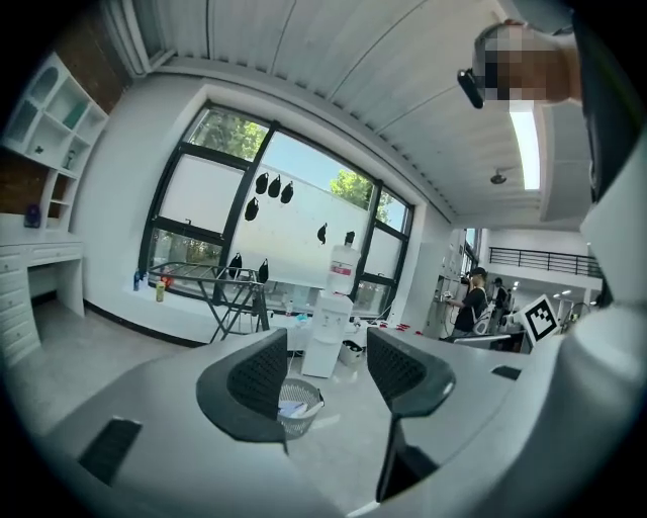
* **depth reading for the spot at (258,194):** 1.5 m
* **the spot at (350,225) or the spot at (325,344) in front:** the spot at (325,344)
* **the spot at (223,133) z-depth:** 1.3 m
* **nearest to cam (the spot at (206,310)|the spot at (346,124)):** the spot at (206,310)
